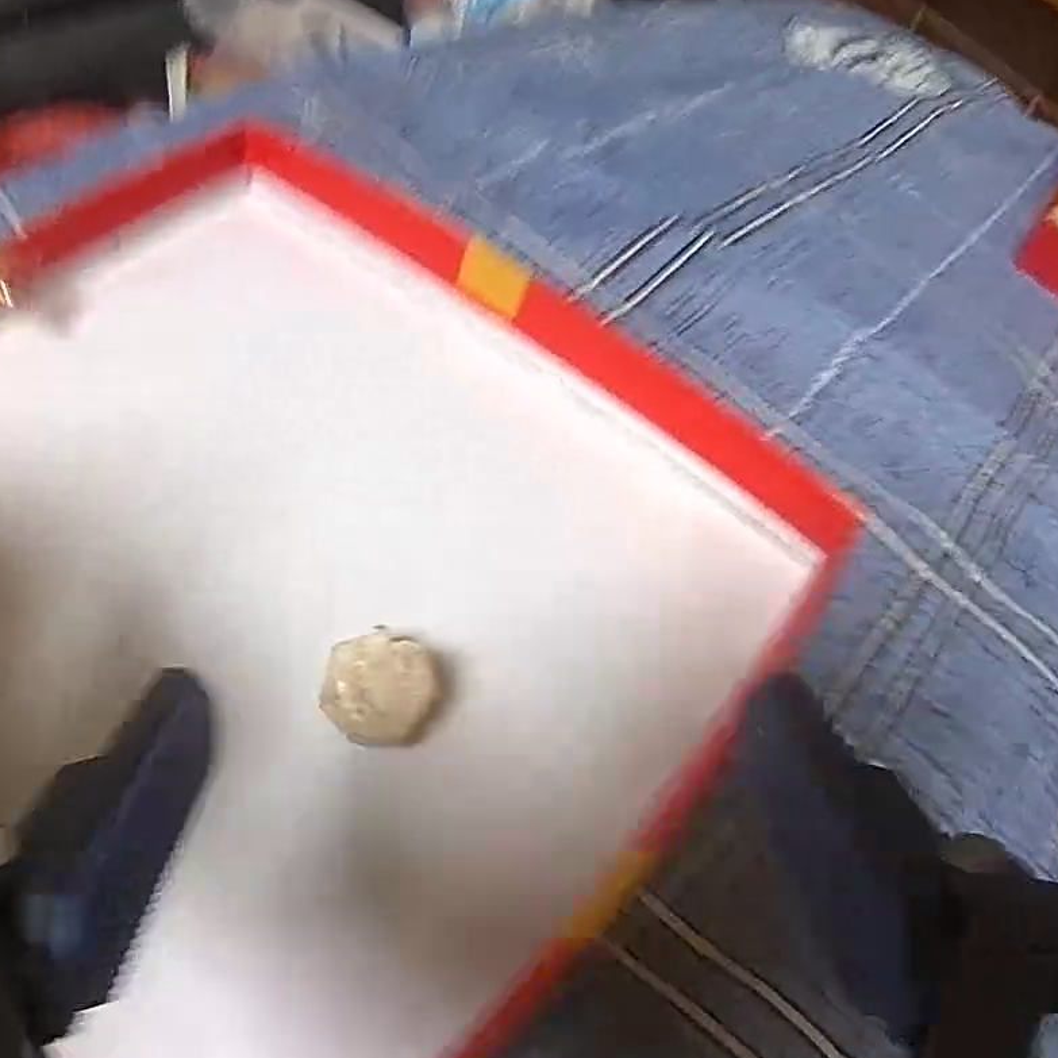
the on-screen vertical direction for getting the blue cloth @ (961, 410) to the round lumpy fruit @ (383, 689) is down
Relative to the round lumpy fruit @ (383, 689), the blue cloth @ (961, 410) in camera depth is farther.
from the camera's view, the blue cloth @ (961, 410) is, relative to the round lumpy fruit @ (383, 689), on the right.
